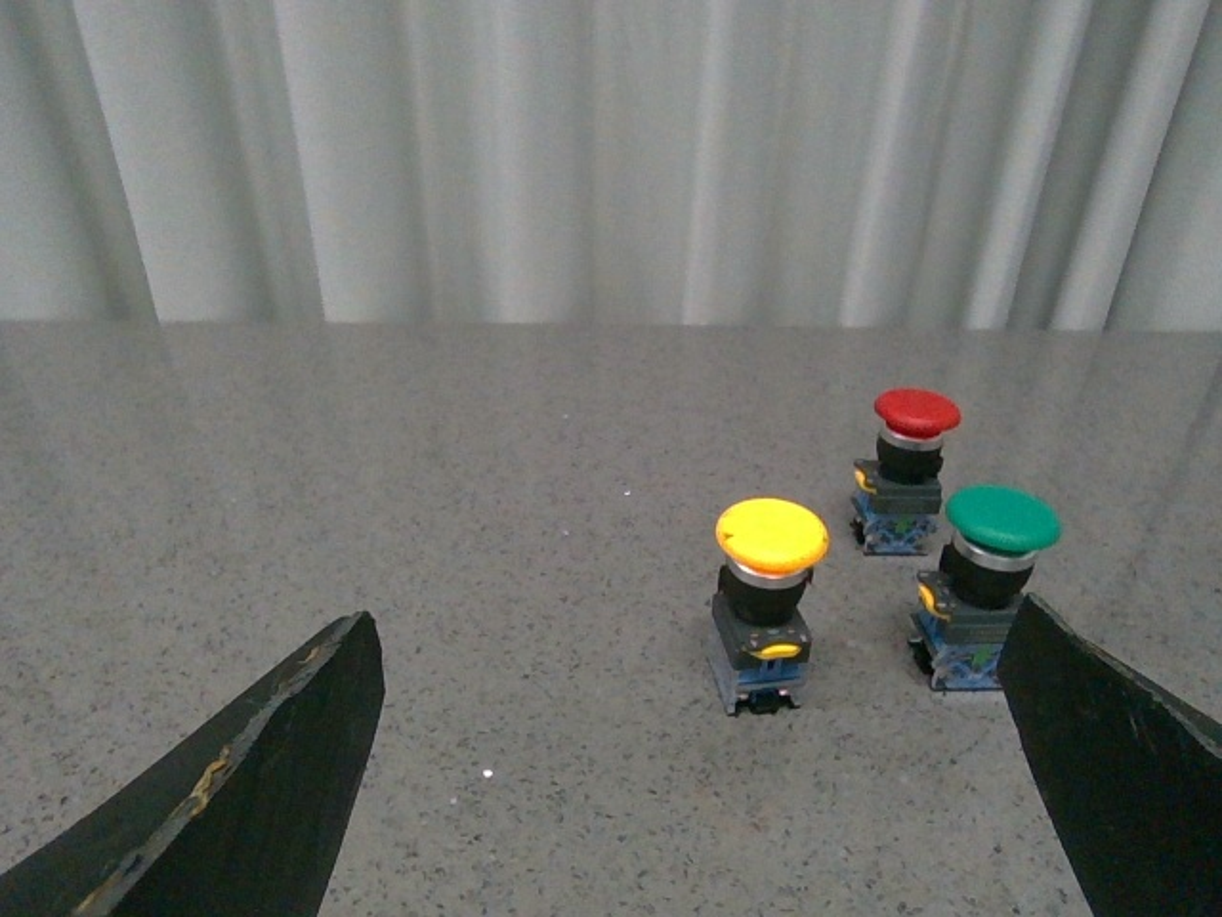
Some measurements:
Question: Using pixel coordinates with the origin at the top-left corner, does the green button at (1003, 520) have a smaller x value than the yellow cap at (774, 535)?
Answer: no

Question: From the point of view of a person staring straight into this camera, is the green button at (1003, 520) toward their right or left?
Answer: left

